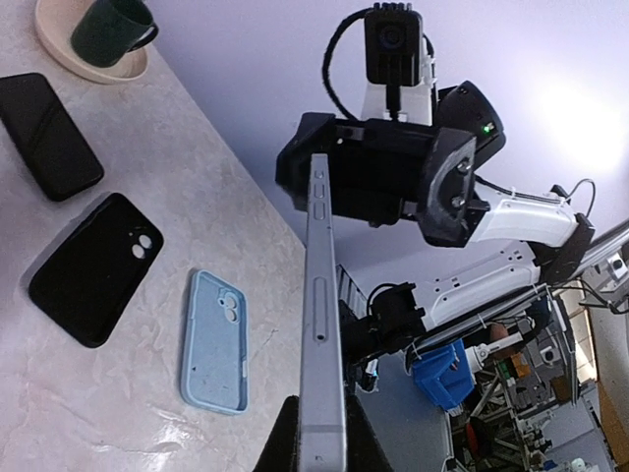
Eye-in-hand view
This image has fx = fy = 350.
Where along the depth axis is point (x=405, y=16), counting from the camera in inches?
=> 6.7 inches
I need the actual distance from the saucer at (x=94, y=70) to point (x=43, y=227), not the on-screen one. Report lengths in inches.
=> 9.0 inches
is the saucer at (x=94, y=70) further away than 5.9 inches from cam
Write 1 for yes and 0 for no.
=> 1
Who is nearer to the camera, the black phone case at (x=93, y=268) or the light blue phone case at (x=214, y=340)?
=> the black phone case
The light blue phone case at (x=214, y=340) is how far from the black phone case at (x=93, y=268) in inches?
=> 5.6 inches
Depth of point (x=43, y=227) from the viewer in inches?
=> 8.9 inches
